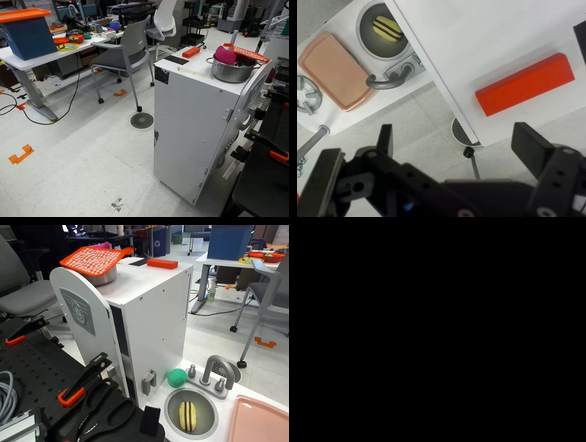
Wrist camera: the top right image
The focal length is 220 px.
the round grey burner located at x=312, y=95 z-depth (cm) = 72
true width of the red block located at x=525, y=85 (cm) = 3
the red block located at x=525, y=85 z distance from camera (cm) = 23
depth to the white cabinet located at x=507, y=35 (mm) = 224
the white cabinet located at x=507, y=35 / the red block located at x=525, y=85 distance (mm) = 54
